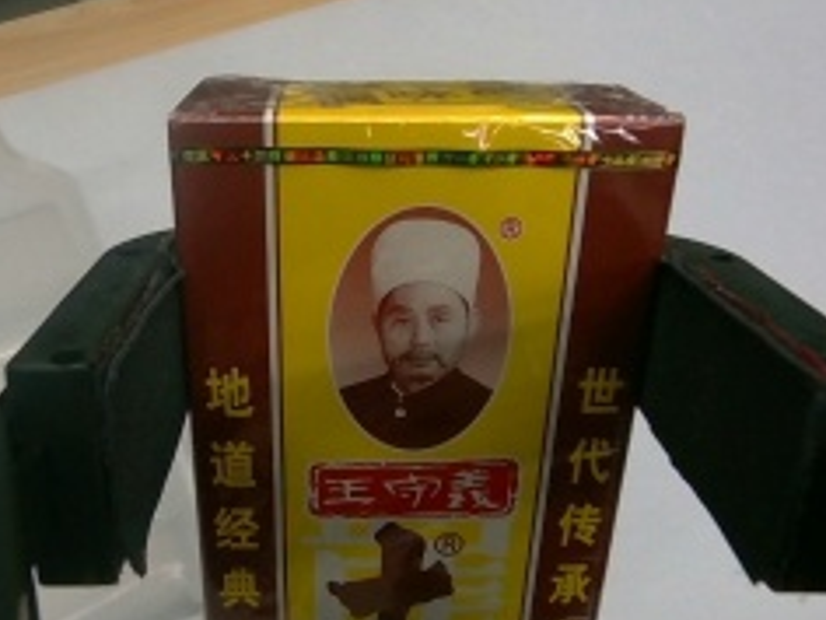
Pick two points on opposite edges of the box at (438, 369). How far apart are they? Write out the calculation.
True span ≈ 5.4 cm
Endpoints: (190, 369), (638, 369)
Span in pixels = 638 - 190 = 448 px
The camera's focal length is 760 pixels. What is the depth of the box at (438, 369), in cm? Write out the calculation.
Depth = focal length × true span / span in pixels = 760 × 5.4 / 448 = 9.2 cm
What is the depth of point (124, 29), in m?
0.409
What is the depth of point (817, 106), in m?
0.347
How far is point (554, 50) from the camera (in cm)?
37.2
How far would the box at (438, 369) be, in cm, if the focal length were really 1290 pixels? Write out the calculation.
Depth = focal length × true span / span in pixels = 1290 × 5.4 / 448 = 15.5 cm
